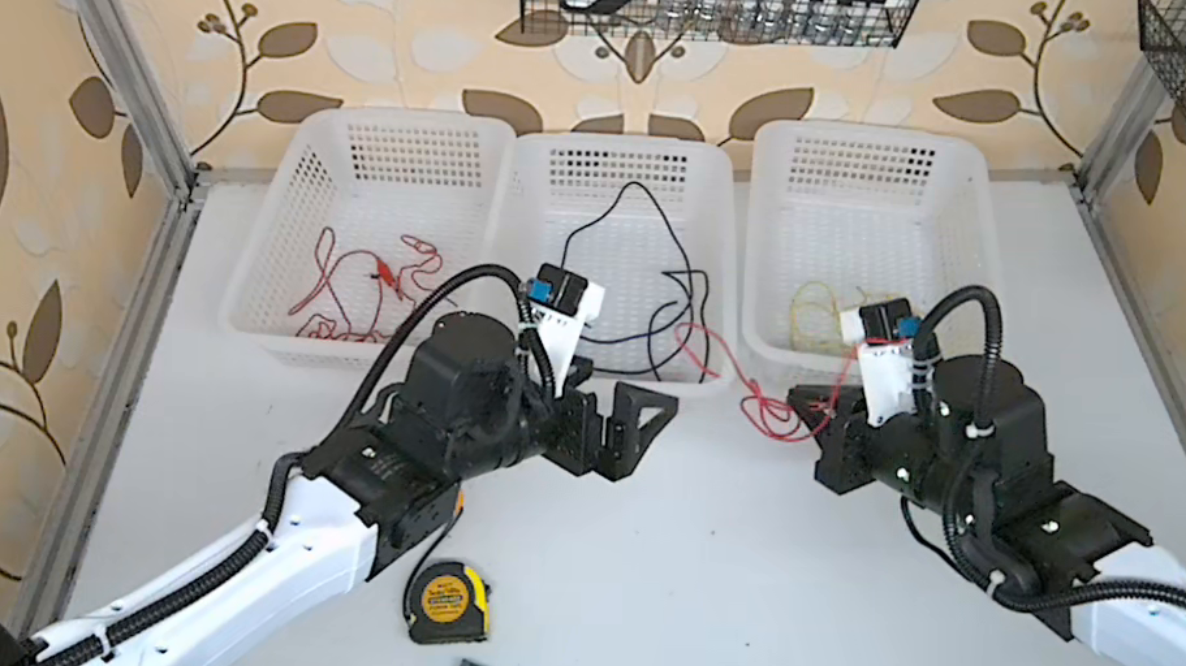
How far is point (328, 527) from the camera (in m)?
0.547
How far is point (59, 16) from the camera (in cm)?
102.0
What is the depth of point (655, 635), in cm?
86.5
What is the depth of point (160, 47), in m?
1.122
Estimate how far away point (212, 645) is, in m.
0.480
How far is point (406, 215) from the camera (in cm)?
119.1
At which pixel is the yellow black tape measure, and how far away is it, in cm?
(452, 602), 85.2 cm
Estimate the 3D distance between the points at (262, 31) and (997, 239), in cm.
84.9
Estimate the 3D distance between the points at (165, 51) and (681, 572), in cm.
82.6
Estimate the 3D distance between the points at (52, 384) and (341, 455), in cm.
54.8
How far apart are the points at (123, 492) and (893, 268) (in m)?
0.877
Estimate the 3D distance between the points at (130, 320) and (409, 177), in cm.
37.3
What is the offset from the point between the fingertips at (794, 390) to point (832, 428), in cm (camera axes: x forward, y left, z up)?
-10.5, -0.4, -1.5
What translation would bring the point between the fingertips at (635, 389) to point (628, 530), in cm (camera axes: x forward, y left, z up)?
15.1, -0.2, -15.5
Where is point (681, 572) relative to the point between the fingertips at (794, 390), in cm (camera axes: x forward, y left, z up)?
9.0, 8.7, -18.4
